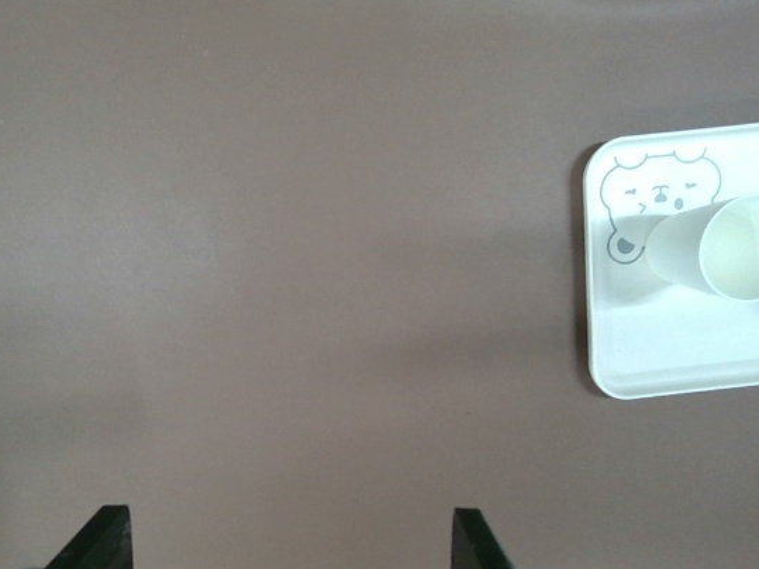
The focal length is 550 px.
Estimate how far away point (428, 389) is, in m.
0.478
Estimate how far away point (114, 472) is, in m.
0.484
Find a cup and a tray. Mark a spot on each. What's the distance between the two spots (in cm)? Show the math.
Cup: pixel (720, 261), depth ≈ 43.9 cm
Tray: pixel (661, 337), depth ≈ 47.2 cm
Difference across the image ≈ 6.8 cm
Depth difference = 47.2 - 43.9 = 3.3 cm
Straight-line distance = √(difference across the image² + depth difference²) = √(6.8² + 3.3²) = 7.6 cm
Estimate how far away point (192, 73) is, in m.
0.437
